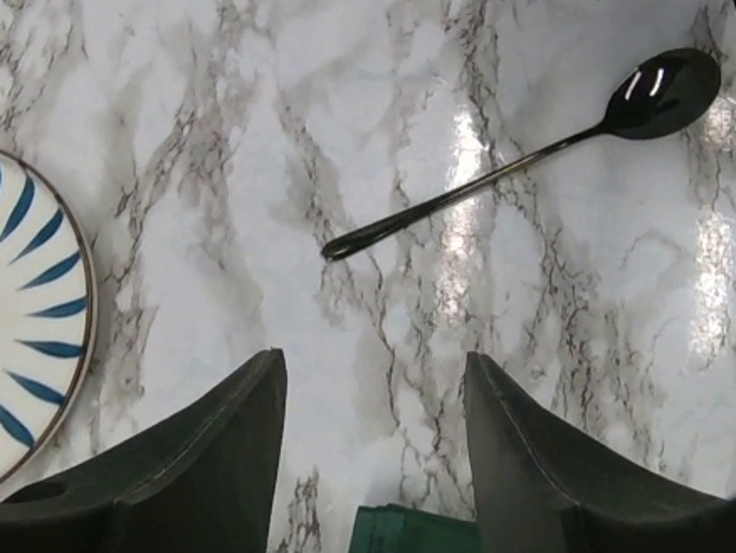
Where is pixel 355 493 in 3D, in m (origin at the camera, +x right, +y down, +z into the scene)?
(-0.006, 0.105, 0.316)

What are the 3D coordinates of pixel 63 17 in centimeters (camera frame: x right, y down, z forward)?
(-18.0, -15.3, 39.6)

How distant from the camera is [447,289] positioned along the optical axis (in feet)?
1.07

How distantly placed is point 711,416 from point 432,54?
22.8cm

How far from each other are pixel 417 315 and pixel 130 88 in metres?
0.21

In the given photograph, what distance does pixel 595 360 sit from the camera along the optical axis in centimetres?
30.9

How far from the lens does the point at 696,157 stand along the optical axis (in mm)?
318

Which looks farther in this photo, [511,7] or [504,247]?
[511,7]

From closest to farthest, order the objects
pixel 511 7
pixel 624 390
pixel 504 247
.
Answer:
pixel 624 390 < pixel 504 247 < pixel 511 7

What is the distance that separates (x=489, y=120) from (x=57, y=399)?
0.865 ft

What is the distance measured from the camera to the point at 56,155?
14.92 inches

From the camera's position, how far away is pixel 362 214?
13.45 inches

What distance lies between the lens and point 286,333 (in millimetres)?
337

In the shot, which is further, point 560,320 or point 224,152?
point 224,152

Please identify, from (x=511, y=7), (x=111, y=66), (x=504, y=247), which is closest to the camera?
(x=504, y=247)

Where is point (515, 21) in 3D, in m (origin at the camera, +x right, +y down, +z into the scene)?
(0.078, -0.136, 0.347)

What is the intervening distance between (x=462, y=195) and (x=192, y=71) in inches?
6.65

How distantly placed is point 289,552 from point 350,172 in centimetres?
19.2

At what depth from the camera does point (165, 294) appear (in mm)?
352

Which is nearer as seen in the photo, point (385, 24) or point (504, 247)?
point (504, 247)

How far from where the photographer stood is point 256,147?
35.9cm

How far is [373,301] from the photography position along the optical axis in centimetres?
33.2
